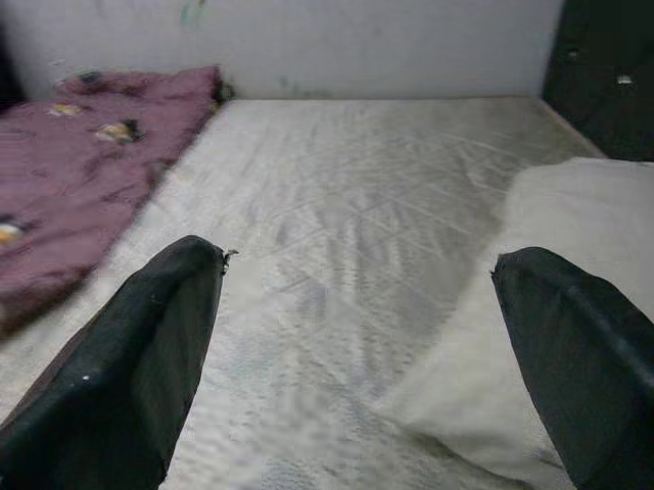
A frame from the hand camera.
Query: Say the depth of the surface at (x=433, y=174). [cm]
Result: 96.1 centimetres
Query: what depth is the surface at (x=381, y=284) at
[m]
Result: 0.661 metres
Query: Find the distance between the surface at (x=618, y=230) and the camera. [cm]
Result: 47.8 centimetres
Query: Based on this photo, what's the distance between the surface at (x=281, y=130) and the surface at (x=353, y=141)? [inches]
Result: 8.8 inches
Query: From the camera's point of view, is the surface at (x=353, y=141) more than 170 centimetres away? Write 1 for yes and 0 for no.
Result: 0
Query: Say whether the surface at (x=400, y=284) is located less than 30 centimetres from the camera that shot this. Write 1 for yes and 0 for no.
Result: 0
